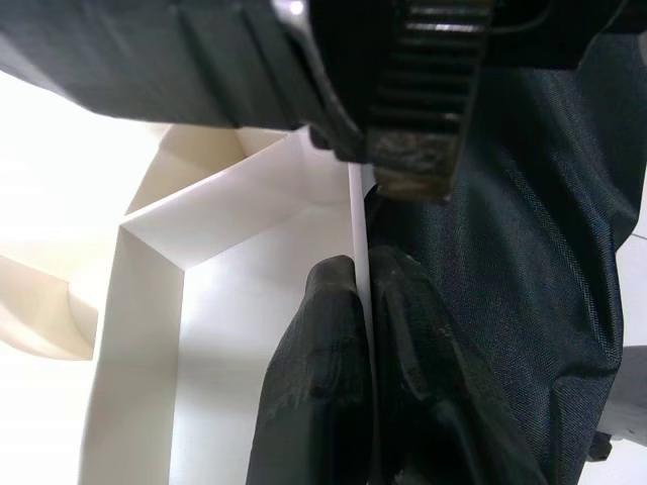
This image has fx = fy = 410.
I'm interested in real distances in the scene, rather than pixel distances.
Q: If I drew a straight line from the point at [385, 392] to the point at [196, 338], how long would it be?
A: 96 millimetres
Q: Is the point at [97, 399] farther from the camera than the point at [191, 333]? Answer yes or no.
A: no
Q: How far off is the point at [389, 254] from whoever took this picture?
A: 83 millimetres
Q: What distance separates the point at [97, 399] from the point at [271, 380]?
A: 71 millimetres
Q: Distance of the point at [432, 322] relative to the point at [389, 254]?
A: 22 millimetres
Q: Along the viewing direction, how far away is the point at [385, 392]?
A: 62 millimetres
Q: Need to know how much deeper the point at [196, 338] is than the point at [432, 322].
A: 77 millimetres
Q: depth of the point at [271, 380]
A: 63 millimetres
